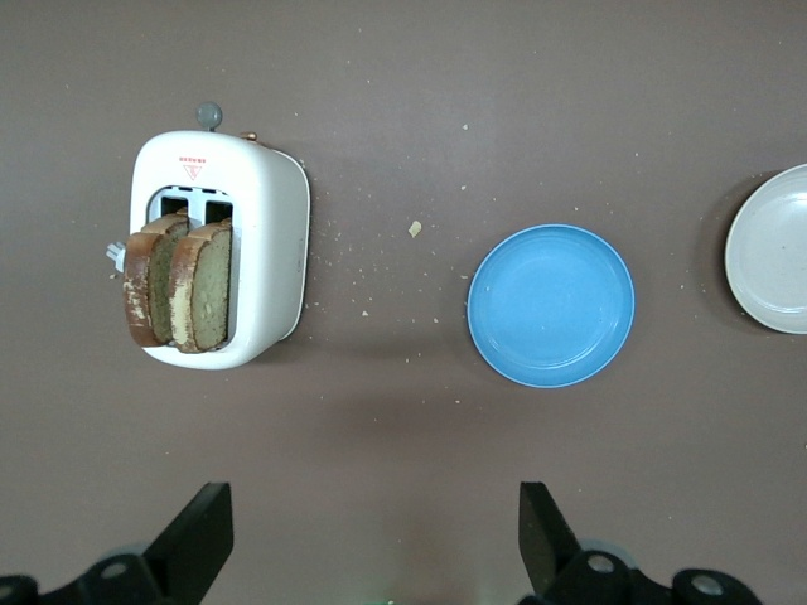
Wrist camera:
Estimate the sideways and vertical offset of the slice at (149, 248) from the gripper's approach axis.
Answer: Left: 7.6 inches; up: 3.5 inches.
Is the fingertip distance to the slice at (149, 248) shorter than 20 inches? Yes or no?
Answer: Yes.
